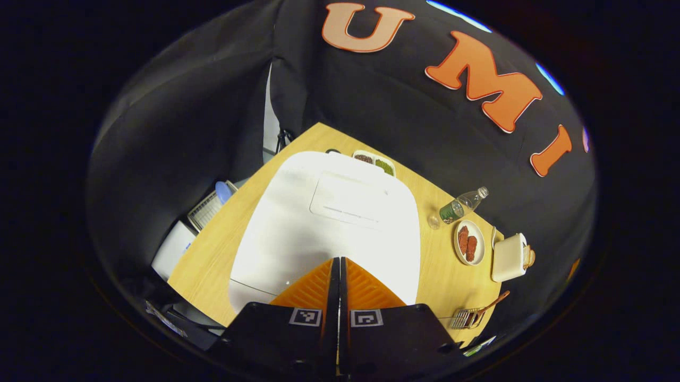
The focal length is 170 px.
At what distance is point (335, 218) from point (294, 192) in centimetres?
6.7

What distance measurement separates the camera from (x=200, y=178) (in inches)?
24.07

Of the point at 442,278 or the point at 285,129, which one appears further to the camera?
the point at 285,129

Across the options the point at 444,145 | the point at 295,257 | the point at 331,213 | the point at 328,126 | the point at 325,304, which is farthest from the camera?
the point at 328,126

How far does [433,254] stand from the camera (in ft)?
1.405

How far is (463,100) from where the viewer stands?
0.334 m

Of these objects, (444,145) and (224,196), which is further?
(224,196)

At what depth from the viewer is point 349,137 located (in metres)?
0.648

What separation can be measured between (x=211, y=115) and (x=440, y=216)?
35.59 inches

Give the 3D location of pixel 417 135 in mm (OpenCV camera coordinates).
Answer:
(273, -236, 524)

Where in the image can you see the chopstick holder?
(464,318)

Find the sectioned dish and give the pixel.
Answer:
[374,161]

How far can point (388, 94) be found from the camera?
46.4cm

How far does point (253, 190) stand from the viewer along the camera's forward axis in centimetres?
42.2

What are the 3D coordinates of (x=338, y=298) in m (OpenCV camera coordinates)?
(-0.001, 0.072, 0.084)

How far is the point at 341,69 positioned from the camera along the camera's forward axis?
0.461 metres

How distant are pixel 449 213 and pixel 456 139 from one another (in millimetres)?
286

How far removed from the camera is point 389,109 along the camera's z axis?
19.96 inches

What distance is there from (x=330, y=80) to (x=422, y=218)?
667 millimetres
